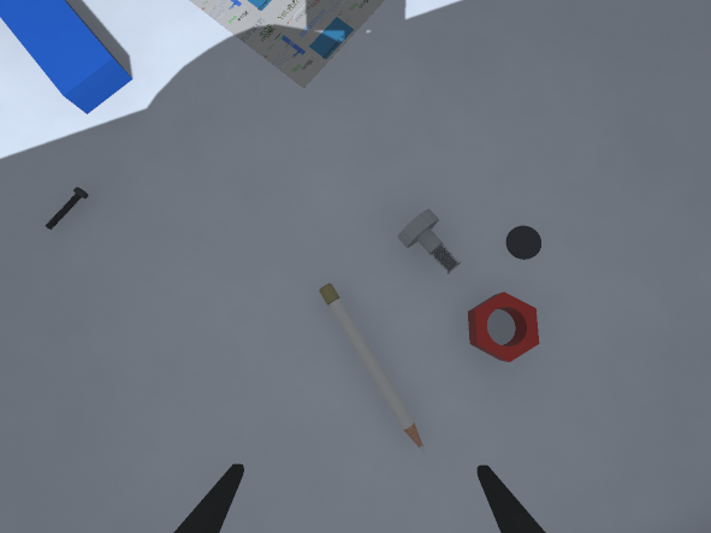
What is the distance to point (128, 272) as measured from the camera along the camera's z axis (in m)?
0.285

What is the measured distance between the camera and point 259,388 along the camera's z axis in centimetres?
26.7

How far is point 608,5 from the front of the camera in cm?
30.4

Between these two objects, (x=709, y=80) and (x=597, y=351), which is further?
(x=709, y=80)

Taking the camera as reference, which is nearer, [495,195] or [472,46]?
[495,195]

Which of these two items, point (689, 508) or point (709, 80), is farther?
point (709, 80)

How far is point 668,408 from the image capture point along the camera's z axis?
9.97 inches

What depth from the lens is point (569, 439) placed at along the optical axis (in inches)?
9.95

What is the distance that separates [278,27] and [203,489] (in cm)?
34.4

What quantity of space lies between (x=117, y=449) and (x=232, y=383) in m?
0.089

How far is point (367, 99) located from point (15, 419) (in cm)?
34.0

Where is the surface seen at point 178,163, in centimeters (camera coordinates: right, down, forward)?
(-13.4, -7.8, 29.8)

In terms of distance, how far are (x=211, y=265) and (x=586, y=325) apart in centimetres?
26.5

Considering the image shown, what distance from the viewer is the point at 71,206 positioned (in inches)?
11.44

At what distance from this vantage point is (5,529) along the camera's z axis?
0.259m

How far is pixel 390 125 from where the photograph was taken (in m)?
0.296

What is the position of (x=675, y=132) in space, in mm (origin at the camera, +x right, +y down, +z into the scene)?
(232, -97, 285)
